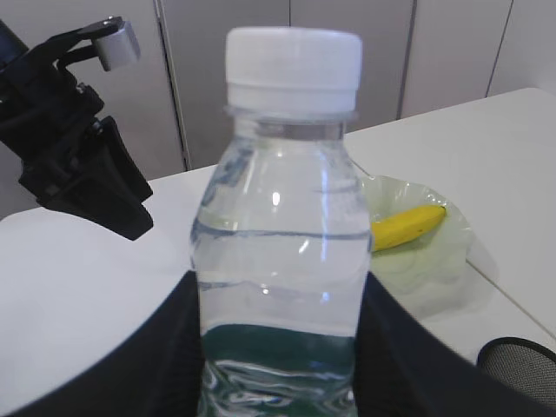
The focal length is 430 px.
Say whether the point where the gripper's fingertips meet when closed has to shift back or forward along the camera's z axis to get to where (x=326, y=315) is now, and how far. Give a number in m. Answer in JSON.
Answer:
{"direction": "back", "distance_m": 0.022}

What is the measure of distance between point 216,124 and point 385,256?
909 mm

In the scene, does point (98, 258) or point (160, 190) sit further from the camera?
point (160, 190)

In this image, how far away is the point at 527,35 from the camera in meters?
1.105

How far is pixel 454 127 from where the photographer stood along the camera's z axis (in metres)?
0.938

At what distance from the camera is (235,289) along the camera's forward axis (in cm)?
10.0

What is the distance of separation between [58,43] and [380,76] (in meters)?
1.397

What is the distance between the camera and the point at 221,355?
0.102 metres

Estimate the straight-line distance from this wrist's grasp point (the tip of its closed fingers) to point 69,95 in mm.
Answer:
261

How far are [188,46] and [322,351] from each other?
1.241m

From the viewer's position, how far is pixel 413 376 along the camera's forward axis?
0.069 metres

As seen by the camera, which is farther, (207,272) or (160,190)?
(160,190)

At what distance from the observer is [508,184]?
2.484 ft

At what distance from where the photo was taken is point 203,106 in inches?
52.59

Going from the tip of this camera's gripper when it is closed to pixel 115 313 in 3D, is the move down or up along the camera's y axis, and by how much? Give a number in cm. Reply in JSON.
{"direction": "down", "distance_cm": 12.9}

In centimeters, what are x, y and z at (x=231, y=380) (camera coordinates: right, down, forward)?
(-1.2, 4.5, 10.2)

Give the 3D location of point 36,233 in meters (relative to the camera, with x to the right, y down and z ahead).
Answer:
(-0.383, 0.065, 0.679)

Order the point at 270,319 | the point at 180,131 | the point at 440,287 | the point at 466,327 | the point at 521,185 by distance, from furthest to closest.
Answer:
1. the point at 180,131
2. the point at 521,185
3. the point at 440,287
4. the point at 466,327
5. the point at 270,319

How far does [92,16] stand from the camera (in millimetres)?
1093

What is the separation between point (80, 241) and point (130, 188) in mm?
356

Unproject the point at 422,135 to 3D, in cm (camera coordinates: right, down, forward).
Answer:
(30.4, -12.1, 91.2)

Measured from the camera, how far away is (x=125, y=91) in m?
1.218

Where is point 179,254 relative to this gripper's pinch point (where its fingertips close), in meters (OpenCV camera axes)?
(-0.147, 0.067, 0.508)

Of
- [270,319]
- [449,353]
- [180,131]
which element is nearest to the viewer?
[449,353]

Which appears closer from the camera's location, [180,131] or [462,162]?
[462,162]

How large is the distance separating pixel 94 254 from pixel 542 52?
112.9 centimetres

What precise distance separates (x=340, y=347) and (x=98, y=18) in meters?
1.208
